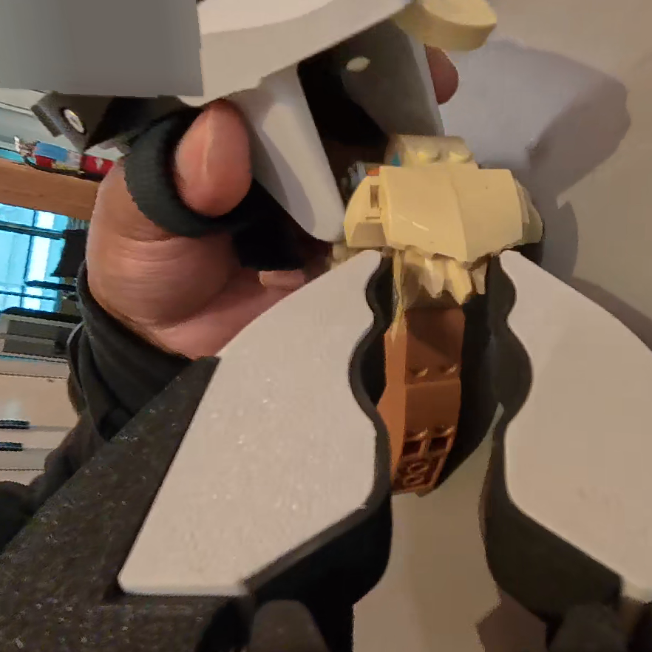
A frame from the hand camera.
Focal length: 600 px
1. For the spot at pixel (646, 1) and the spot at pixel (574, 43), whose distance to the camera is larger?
The spot at pixel (574, 43)
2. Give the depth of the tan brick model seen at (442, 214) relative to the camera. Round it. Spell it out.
Twelve centimetres
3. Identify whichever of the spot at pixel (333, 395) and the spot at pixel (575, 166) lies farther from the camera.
The spot at pixel (575, 166)
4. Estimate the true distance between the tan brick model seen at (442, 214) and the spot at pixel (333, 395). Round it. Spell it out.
Five centimetres
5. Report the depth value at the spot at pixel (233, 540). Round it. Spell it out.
Seven centimetres
